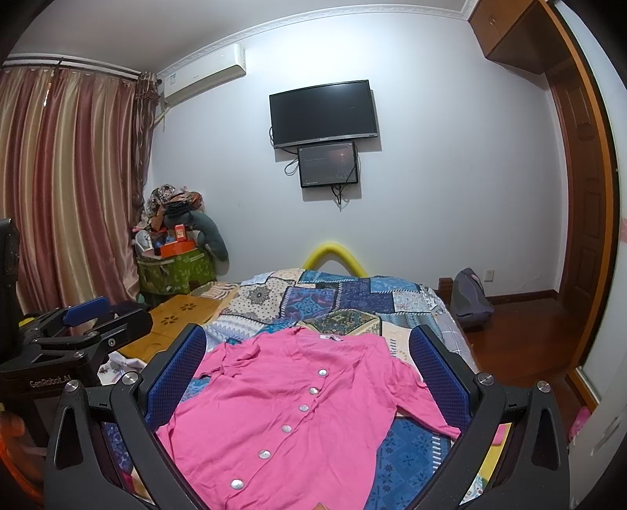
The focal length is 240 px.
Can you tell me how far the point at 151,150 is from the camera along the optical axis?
6.186 feet

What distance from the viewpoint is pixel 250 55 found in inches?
56.66

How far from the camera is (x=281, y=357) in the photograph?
500 millimetres

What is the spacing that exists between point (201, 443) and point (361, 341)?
40.4 centimetres

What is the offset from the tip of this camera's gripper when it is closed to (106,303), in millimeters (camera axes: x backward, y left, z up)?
(-54, 208, -9)

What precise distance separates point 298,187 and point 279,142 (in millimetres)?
353

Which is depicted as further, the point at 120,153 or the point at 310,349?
the point at 120,153

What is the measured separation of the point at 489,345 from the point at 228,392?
1.54 m

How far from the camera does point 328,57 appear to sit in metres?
1.33

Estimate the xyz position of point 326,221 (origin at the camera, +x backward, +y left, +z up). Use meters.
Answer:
(-1.703, -0.137, 0.274)

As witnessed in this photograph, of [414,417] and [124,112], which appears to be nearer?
[414,417]

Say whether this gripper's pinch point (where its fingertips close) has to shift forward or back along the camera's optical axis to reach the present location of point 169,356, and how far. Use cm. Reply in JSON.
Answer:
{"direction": "back", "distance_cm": 4.8}

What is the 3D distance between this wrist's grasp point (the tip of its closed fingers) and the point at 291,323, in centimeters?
56.7

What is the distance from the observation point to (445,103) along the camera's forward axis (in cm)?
124.0

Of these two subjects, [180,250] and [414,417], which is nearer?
[414,417]

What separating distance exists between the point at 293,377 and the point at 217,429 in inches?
7.48

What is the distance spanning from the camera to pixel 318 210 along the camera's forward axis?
169.3 cm

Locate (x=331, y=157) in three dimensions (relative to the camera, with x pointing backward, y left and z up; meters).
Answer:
(-1.492, -0.164, 0.675)

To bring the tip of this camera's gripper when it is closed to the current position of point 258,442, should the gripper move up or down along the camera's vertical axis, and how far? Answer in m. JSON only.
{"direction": "down", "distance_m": 0.213}

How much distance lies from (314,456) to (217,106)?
221.0cm

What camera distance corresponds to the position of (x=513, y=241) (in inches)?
53.85

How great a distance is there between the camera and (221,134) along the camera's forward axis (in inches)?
66.72

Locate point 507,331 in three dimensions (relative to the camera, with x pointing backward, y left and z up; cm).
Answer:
(-119.6, -139.3, -49.7)

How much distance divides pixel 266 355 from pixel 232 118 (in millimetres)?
1825

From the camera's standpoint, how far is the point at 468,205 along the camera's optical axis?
1.41m

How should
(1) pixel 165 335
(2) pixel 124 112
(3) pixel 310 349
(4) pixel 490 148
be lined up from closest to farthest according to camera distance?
(3) pixel 310 349, (1) pixel 165 335, (4) pixel 490 148, (2) pixel 124 112

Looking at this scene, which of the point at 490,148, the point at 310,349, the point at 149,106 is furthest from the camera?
the point at 149,106
